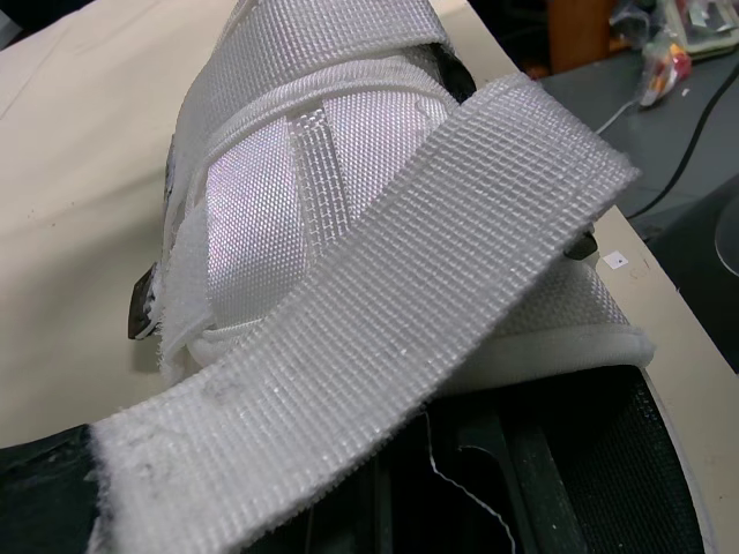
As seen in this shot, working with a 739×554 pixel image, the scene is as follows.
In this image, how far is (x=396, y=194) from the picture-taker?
6.1 cm

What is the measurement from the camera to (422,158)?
61 mm

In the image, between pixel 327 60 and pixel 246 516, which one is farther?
pixel 327 60

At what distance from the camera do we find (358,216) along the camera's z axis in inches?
2.53

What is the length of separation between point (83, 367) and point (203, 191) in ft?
0.31

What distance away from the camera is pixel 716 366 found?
90 mm

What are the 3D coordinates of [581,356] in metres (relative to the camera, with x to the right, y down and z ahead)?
(0.029, 0.011, 0.062)

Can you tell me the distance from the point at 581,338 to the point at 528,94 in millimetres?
34

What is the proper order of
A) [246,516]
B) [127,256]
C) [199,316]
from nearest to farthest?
[246,516] → [199,316] → [127,256]

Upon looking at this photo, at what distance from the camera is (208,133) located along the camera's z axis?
8.6 centimetres

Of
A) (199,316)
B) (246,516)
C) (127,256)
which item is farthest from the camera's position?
(127,256)

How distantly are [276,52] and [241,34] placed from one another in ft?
0.05

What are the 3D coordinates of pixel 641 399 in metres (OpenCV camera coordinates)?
(0.039, 0.017, 0.064)

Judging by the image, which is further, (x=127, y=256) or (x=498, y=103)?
(x=127, y=256)

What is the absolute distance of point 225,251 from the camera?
0.07 m

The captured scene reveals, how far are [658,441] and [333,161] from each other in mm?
62

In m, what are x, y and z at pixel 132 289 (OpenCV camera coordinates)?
(-0.082, 0.004, 0.155)

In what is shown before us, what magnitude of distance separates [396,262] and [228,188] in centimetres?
3.6

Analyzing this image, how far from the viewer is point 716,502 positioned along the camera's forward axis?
0.258 ft

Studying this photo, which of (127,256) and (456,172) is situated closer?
(456,172)

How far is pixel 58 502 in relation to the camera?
4.7 centimetres

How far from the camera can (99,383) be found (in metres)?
0.14

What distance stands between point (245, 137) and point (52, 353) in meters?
0.12
